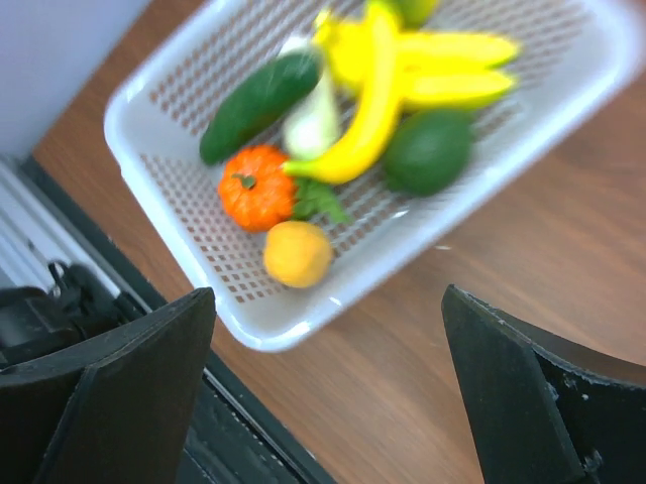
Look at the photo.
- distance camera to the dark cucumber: 12.3in
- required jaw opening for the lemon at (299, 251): 2.3in
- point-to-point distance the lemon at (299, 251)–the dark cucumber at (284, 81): 5.4in
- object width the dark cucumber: 1.6in
